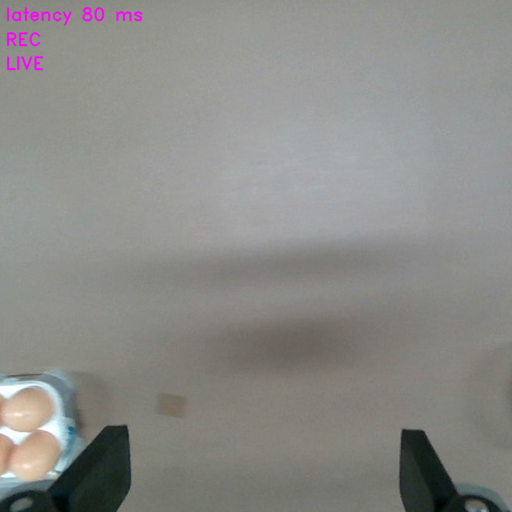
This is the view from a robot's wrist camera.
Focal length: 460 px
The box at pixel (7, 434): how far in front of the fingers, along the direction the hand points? About 26.8 cm
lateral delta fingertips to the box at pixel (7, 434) 26.9 cm to the left
